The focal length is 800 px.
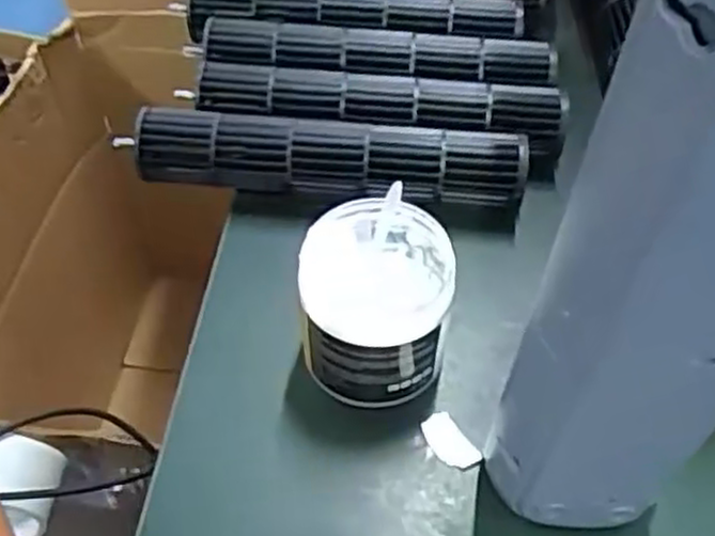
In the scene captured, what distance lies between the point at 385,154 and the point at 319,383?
5.69 inches

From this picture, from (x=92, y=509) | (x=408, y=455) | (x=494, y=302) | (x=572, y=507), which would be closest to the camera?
(x=572, y=507)

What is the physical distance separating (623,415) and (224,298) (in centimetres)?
24.4

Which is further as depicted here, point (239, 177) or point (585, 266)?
point (239, 177)

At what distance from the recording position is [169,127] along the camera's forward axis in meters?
0.480

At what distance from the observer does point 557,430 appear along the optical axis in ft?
0.991

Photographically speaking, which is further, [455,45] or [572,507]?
[455,45]

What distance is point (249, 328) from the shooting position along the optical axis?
1.438ft

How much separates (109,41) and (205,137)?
1.952 feet

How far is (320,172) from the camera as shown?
482mm

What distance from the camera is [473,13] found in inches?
21.78

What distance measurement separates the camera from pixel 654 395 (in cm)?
26.3

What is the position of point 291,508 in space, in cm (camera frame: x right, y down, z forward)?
(-3.2, 11.7, 38.4)

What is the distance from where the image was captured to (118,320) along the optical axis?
1279mm

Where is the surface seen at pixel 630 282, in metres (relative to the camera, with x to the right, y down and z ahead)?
(0.080, 0.004, 0.233)

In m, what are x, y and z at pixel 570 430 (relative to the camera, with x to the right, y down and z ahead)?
(0.080, 0.061, 0.297)

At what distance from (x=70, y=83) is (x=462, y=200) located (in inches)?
27.21

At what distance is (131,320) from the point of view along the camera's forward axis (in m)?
1.286

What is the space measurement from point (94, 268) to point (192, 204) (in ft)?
0.591

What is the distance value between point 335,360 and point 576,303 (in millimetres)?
153

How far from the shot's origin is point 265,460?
1.312ft

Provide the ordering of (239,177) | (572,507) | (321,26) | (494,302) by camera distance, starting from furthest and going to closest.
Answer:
(321,26)
(239,177)
(494,302)
(572,507)
